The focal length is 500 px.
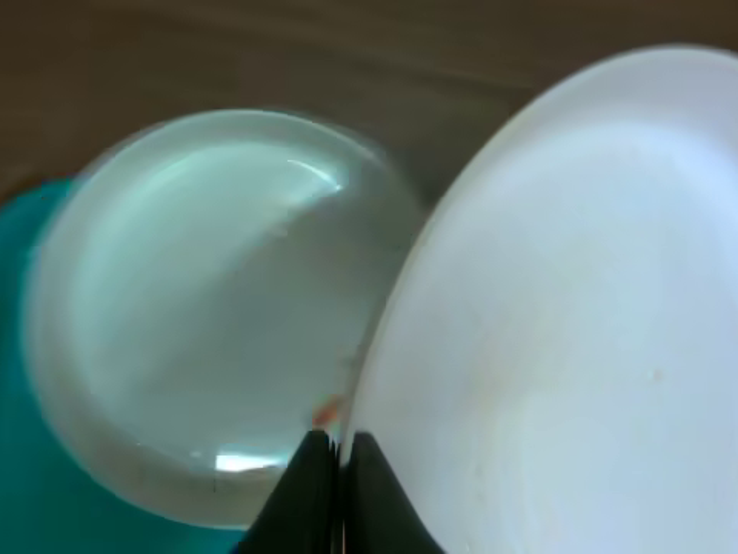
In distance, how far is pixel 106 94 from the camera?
234mm

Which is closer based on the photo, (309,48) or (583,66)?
(309,48)

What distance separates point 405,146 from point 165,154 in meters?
0.122

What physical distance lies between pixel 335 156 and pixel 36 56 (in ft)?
0.495

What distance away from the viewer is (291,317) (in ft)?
0.809

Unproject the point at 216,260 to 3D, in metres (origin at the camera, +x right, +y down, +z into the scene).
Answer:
(-0.075, -0.008, 0.240)

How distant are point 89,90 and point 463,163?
19.3 centimetres

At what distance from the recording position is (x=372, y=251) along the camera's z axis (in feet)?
0.835

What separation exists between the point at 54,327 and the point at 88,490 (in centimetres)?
8.0

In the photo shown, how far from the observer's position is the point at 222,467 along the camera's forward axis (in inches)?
9.37

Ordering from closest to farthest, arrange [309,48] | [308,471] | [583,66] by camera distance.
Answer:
[308,471], [309,48], [583,66]

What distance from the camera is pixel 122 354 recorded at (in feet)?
0.752

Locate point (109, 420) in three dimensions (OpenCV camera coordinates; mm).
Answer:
(-122, 68, 227)

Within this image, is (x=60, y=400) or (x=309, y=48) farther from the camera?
(x=309, y=48)

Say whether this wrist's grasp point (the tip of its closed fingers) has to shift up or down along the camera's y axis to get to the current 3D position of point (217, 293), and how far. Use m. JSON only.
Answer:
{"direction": "up", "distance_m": 0.026}

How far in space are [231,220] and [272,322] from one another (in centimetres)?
5.4

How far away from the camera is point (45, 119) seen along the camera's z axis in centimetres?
22.8

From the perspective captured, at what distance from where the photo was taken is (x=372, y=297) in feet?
0.833

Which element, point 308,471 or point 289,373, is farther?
point 289,373

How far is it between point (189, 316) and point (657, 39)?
0.310m

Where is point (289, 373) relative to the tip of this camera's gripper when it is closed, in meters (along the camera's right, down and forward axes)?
(-0.033, 0.014, 0.151)

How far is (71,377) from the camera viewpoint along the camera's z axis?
0.226m

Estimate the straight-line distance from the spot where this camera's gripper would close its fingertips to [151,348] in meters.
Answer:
0.168

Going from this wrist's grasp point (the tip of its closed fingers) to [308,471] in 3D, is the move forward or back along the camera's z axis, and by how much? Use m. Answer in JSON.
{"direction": "back", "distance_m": 0.020}

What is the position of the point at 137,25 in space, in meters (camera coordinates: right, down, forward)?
(-0.114, -0.124, 0.238)

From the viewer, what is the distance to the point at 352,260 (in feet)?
0.826

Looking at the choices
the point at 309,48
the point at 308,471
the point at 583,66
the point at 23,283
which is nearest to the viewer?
the point at 308,471
